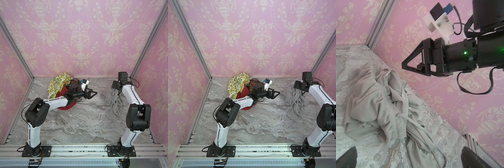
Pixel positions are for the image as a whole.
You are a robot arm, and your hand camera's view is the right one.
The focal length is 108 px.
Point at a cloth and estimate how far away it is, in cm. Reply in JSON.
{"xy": [383, 110], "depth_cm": 26.3}
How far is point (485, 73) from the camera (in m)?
0.489
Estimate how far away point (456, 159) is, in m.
0.418
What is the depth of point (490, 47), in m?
0.181
